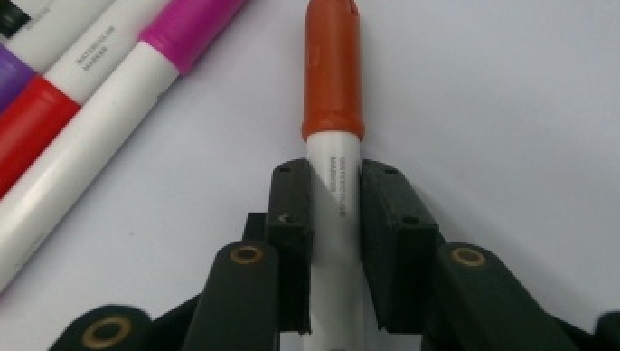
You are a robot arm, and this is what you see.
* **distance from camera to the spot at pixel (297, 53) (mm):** 122
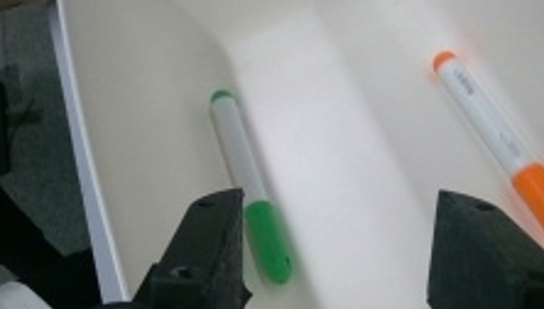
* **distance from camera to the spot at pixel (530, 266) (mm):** 71
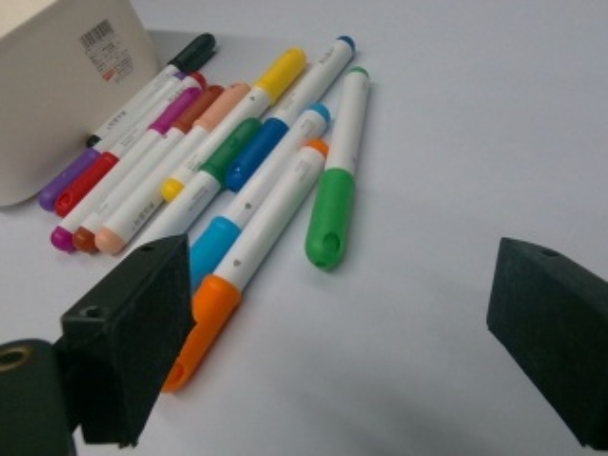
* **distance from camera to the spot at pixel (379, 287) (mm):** 160
